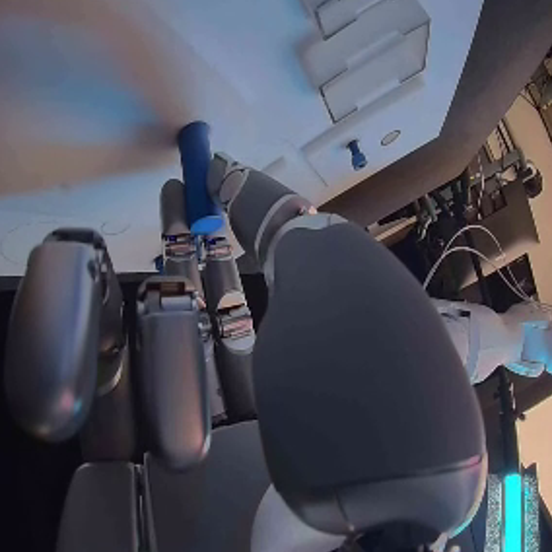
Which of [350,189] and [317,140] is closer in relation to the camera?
[317,140]

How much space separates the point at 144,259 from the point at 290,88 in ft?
0.70

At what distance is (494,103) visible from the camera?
0.27 m

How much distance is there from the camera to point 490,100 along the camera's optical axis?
252mm

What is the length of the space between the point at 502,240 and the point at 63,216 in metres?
1.78

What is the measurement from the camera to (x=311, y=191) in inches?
11.39

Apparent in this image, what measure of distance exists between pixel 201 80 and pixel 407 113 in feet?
0.61

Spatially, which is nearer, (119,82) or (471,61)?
(119,82)

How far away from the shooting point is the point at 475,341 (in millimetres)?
309

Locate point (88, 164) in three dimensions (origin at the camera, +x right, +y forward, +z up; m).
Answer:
(-0.107, 0.121, 0.050)

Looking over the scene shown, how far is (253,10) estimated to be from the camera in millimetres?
89

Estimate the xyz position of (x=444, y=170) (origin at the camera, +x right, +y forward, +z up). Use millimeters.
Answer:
(378, 497, 188)

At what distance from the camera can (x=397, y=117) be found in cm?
20.2

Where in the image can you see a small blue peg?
(197,179)

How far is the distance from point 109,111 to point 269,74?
0.08 metres

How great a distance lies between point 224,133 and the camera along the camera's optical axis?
15.5 centimetres

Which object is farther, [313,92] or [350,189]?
[350,189]

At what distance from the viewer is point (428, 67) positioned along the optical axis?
156mm
